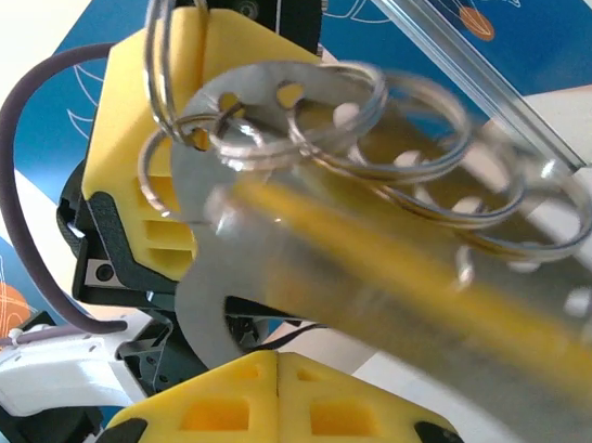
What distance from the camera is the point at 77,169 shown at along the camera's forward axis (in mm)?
209

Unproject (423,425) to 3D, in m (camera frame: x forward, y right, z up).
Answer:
(0.063, 0.019, -0.030)

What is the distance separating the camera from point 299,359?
0.282 feet

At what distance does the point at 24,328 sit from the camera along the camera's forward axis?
36.0 centimetres

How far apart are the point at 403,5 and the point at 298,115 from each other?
0.689 metres

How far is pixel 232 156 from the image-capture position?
62mm

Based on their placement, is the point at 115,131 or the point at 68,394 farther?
the point at 68,394

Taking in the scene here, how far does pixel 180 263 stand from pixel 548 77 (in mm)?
609

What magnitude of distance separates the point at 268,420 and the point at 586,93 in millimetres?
604

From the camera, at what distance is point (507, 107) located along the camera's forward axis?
0.679m

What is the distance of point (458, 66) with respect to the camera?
0.673 meters

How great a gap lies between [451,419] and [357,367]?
32.9cm

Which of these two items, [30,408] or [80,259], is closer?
[80,259]

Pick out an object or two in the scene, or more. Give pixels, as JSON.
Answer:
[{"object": "thin grey metal oval keyring", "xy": [151, 52]}]

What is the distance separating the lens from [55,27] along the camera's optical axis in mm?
702

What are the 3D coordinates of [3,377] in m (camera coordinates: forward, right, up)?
(0.318, -0.228, -0.122)

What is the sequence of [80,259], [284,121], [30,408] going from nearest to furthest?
[284,121]
[80,259]
[30,408]

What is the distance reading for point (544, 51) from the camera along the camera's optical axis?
51.5 cm
